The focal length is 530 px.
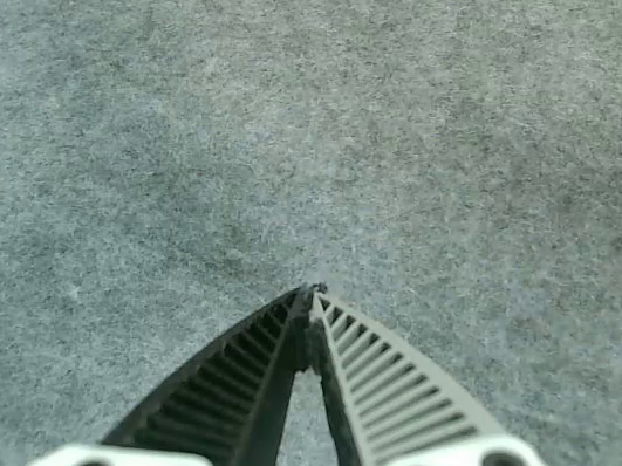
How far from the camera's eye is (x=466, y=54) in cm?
23.8

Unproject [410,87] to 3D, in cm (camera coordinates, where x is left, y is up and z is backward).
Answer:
(-4.4, 6.4, -23.1)

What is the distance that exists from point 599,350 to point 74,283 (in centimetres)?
19.4

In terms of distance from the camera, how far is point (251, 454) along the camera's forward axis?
90mm

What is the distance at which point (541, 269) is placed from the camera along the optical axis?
0.205 meters

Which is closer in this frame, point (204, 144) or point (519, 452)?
point (519, 452)

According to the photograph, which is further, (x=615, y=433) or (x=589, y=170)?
(x=589, y=170)

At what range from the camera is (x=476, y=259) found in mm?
205

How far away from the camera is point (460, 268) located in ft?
0.667

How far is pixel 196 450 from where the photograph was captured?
0.275 ft

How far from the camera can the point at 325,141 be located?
22.0cm

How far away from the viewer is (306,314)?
12.3cm

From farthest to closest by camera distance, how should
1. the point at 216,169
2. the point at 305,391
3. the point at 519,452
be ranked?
the point at 216,169, the point at 305,391, the point at 519,452

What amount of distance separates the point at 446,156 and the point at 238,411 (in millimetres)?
158

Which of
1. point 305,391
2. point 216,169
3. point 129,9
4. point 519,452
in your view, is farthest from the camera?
point 129,9

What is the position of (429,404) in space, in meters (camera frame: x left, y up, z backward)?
(-0.020, -0.029, -0.091)

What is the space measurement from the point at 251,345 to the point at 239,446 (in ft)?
0.089

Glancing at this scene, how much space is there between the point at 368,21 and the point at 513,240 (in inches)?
4.69

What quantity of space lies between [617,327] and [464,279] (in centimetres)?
6.0

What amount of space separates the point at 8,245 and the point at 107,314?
4.7 centimetres

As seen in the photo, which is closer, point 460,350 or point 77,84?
point 460,350

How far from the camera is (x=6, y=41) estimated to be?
230 millimetres

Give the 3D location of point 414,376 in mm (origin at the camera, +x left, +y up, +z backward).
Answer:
(-19, -26, -97)
